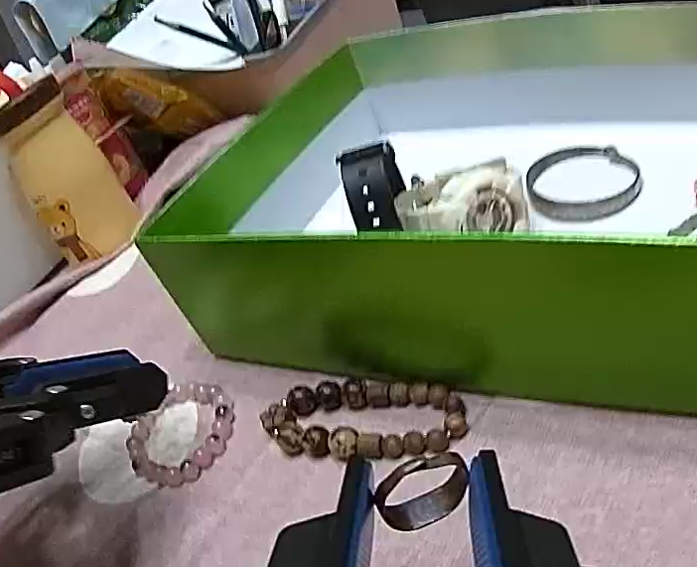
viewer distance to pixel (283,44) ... 18.4 inches.
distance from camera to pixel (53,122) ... 15.6 inches.
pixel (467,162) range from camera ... 13.7 inches.
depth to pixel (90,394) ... 8.0 inches.
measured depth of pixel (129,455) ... 10.5 inches.
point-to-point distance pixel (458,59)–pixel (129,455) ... 11.1 inches.
